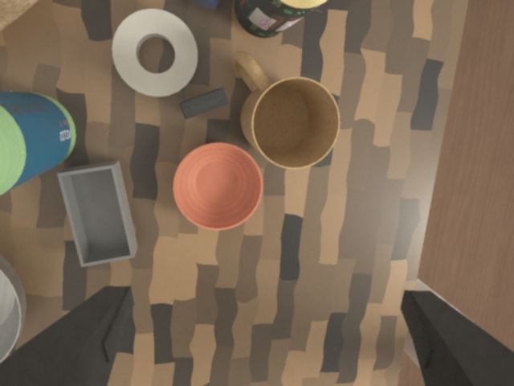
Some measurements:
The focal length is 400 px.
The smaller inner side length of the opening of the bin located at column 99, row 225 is 41 mm.
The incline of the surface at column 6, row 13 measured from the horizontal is 90 deg.
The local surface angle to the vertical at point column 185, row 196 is 41 deg.
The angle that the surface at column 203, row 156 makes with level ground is 44 deg.
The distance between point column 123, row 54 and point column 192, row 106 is 91 mm.
